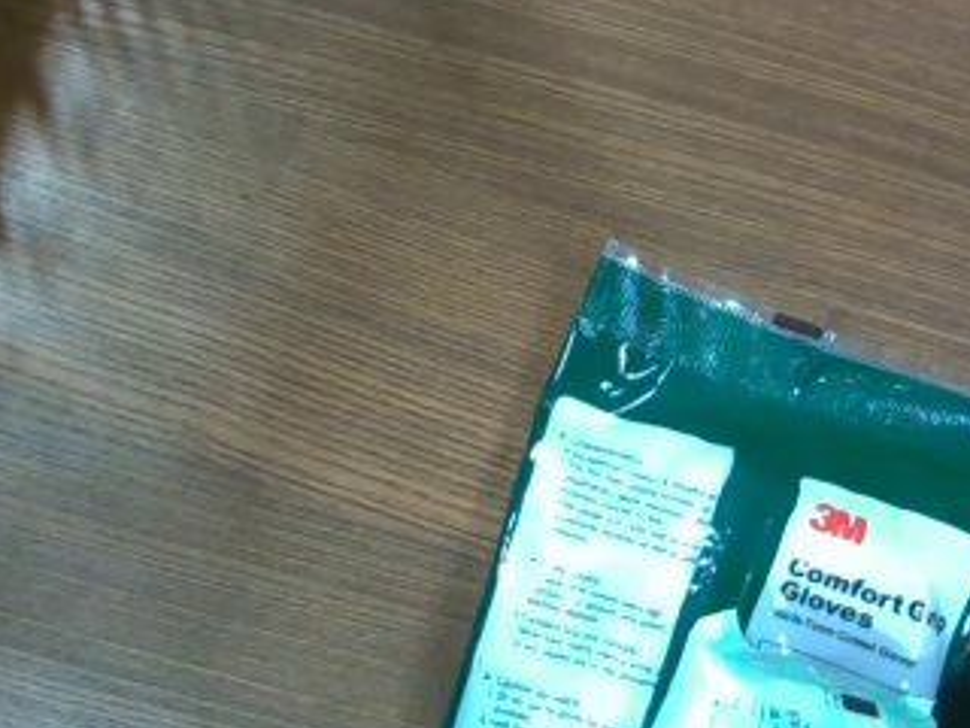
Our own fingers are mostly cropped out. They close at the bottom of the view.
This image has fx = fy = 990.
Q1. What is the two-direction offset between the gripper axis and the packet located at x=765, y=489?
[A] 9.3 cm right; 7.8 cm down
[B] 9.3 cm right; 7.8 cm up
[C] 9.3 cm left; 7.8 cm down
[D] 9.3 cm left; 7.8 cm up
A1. A

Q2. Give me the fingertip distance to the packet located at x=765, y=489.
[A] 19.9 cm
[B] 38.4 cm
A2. A

